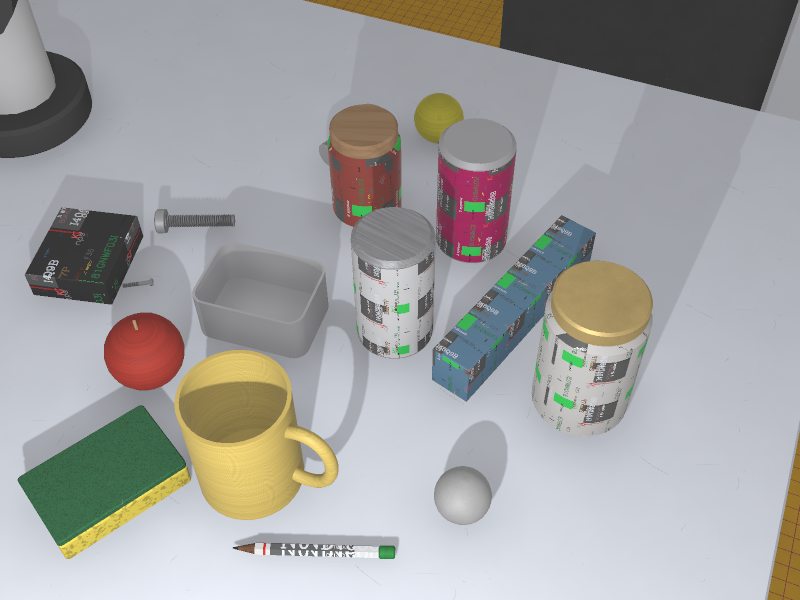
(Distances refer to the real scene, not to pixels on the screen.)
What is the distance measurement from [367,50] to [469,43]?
0.117 m

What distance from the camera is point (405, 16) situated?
8.514 ft

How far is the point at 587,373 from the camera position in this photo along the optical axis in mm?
707

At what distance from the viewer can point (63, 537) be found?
2.279 feet

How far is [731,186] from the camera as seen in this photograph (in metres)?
0.960

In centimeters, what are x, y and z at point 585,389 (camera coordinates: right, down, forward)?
(13.7, 6.6, 72.3)

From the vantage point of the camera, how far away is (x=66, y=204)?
0.952 metres

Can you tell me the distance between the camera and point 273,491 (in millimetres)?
714

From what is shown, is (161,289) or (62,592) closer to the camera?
(62,592)

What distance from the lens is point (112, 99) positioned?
41.52 inches

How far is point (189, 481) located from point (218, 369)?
0.335 feet

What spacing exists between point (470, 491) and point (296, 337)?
20.4cm

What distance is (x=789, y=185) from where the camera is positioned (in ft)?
3.150

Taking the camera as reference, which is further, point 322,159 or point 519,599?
point 322,159

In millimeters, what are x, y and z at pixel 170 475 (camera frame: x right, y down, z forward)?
(-172, 131, 730)

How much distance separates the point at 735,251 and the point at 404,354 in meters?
0.331

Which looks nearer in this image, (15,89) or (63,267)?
(63,267)
